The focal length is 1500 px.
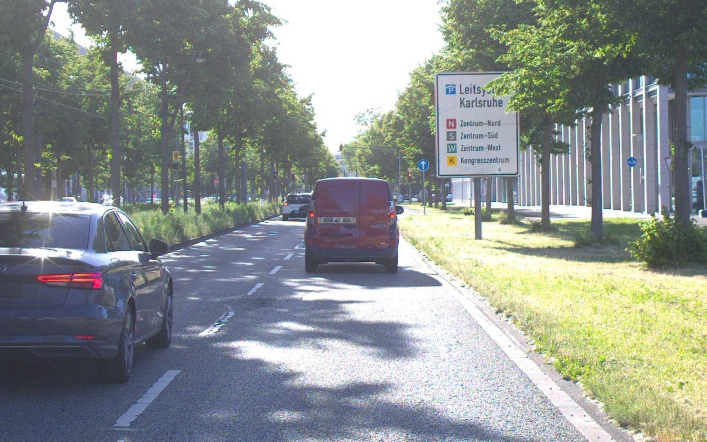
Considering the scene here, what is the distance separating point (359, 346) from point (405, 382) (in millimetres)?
2645

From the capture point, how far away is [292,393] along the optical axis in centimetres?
1097

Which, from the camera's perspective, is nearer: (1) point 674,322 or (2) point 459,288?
(1) point 674,322

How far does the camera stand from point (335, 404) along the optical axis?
1058cm

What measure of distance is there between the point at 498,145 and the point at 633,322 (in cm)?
2753

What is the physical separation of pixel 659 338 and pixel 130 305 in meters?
5.27

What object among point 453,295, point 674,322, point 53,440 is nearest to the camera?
point 53,440

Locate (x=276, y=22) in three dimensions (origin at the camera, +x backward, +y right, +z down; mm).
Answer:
(-47423, -2457, -6257)

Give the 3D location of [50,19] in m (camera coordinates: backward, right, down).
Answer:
(-25.93, -5.25, -3.46)

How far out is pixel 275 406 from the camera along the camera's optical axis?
10.4 m

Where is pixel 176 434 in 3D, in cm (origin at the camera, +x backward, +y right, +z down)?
(-928, -110, 131)

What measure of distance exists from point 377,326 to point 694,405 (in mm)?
7158

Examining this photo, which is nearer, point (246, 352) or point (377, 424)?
point (377, 424)

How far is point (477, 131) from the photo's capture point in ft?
141

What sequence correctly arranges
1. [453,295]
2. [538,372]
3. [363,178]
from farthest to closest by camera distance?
[363,178]
[453,295]
[538,372]

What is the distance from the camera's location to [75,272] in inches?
404

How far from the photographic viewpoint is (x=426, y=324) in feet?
54.3

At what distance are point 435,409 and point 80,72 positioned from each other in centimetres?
7081

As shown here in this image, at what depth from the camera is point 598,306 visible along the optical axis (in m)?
17.4

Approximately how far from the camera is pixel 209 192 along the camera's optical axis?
57.7 meters

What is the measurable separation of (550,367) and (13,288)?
472 centimetres

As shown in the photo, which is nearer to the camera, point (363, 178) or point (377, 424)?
point (377, 424)

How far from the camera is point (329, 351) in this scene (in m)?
13.8
